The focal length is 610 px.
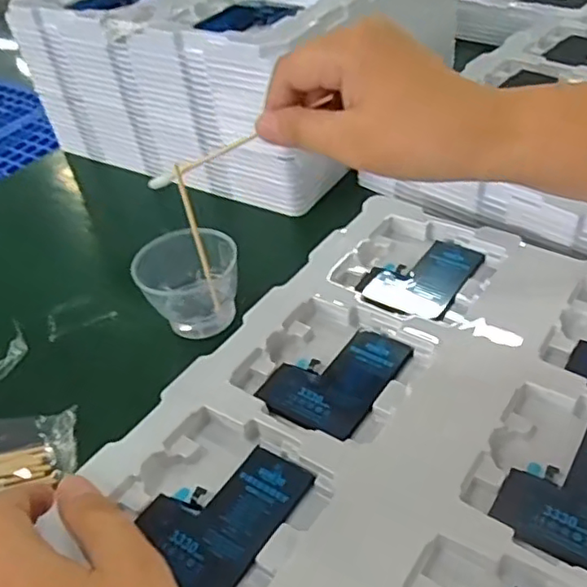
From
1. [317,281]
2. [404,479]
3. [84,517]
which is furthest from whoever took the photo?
[317,281]

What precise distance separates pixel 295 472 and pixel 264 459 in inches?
0.72

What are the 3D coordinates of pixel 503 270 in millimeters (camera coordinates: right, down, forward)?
(133, -14, 375)

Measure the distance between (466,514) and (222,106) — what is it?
34.0 cm

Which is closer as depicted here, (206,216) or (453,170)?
(453,170)

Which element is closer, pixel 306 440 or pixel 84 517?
pixel 84 517

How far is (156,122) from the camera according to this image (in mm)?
523

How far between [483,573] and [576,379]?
0.117 meters

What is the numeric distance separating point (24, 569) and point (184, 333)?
0.698 feet

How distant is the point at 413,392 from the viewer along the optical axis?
0.320 meters

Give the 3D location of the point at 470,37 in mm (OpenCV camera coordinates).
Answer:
(211, -300, 722)

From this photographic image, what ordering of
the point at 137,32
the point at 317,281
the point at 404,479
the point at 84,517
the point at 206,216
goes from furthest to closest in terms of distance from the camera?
the point at 206,216
the point at 137,32
the point at 317,281
the point at 404,479
the point at 84,517

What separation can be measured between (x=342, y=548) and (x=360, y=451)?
0.163 feet

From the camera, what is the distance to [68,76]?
55.0 cm

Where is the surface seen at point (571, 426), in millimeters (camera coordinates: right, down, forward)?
(145, 69, 300)

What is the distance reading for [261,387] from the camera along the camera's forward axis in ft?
1.122

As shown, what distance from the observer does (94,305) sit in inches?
17.20

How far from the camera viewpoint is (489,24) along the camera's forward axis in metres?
0.703

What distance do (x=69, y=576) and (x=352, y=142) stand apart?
21.3 centimetres

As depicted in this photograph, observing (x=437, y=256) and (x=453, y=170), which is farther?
(x=437, y=256)

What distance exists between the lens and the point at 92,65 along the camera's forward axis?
1.723ft

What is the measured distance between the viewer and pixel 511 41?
0.601m

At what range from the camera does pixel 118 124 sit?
55.1cm
